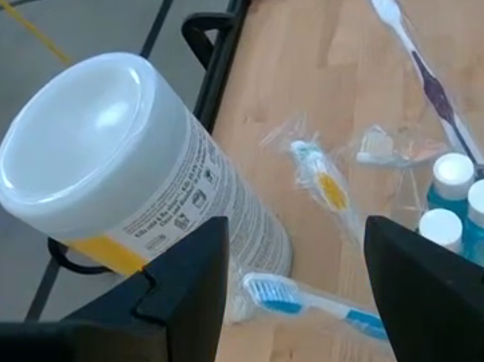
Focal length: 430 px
What is the remaining forward travel for the fingers to reach the toothbrush at <276, 293>?
=> About 59mm, forward only.
How far vertically does the toothbrush at <276, 293> sit from the gripper's forward line, in the gripper's own frame?
=> I'd say 65mm down.
Q: lateral offset of the toothbrush at <276, 293> from the end effector's fingertips.
=> 1mm left or so.
